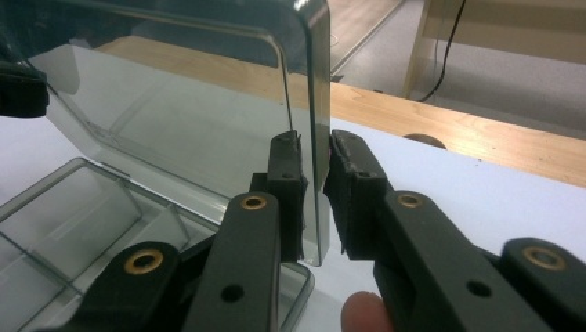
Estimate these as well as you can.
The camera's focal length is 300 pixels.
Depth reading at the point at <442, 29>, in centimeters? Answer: 126.0 centimetres.
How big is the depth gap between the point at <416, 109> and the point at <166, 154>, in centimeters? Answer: 17.5 centimetres.
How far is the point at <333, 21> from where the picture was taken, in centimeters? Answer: 241.6 centimetres.
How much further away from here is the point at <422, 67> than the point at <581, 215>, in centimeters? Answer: 138.5 centimetres.
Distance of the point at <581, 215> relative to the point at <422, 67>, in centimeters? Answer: 157.2 centimetres.
